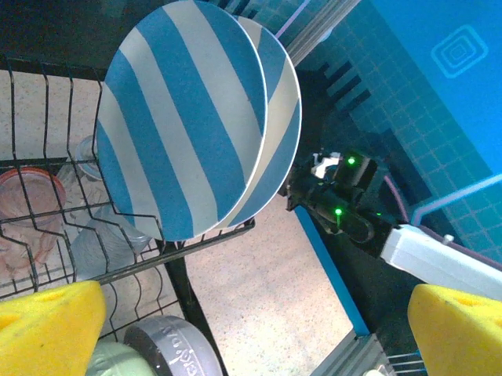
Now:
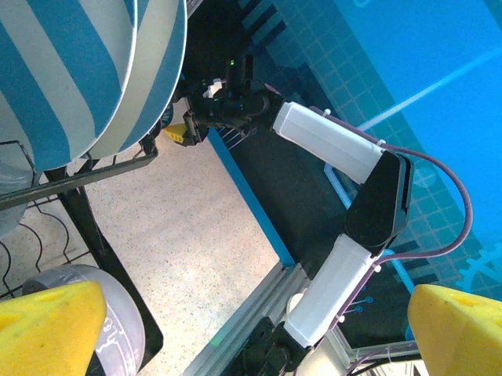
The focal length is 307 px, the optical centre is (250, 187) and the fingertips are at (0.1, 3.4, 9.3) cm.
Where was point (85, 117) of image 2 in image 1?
[210, 202]
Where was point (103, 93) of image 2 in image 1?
[229, 187]
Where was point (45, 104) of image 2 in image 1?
[177, 188]
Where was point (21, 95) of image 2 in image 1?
[159, 179]
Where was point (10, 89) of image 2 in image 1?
[152, 174]
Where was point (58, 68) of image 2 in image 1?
[192, 160]
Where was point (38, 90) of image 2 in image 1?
[174, 176]
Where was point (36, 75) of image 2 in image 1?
[174, 164]
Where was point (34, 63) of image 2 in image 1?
[173, 154]
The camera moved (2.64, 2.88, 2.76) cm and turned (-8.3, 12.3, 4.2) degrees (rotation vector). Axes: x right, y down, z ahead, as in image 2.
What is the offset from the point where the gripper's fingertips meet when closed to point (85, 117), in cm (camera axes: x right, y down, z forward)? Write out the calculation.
In image 1: (210, 202)
Lens distortion: small
Without the rotation = (210, 202) rotated by (8.3, -12.3, -4.2) degrees = (139, 162)
Parallax in x = 139 - 85 = 54 px
Pixels from centre = 139 - 250 = -111 px
Depth = (focal length * move right - pixels from centre * move ahead) / parallax = (307 * 2.64 - (-111) * 2.76) / 54 = (810.48 - (-306.36)) / 54 = 1116.84 / 54 = 20.7 cm
Right of the camera: about -11.3 cm
Down from the camera: about -4.8 cm
From the fingertips = (right, down, depth) - fingertips = (-11.3, -4.8, 20.7) - (0.1, 3.4, 9.3) = (-11.4, -8.2, 11.4) cm
Between the fingers? no
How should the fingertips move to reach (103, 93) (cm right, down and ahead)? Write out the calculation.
In image 1: (229, 187)
Lens distortion: small
Without the rotation = (229, 187) rotated by (8.3, -12.3, -4.2) degrees = (158, 145)
Parallax in x = 158 - 103 = 55 px
Pixels from centre = 158 - 250 = -92 px
Depth = (focal length * move right - pixels from centre * move ahead) / parallax = (307 * 2.64 - (-92) * 2.76) / 55 = (810.48 - (-253.92)) / 55 = 1064.4 / 55 = 19.4 cm
Right of the camera: about -9.4 cm
Down from the camera: about -6.0 cm
From the fingertips = (right, down, depth) - fingertips = (-9.4, -6.0, 19.4) - (0.1, 3.4, 9.3) = (-9.5, -9.4, 10.1) cm
Between the fingers? no
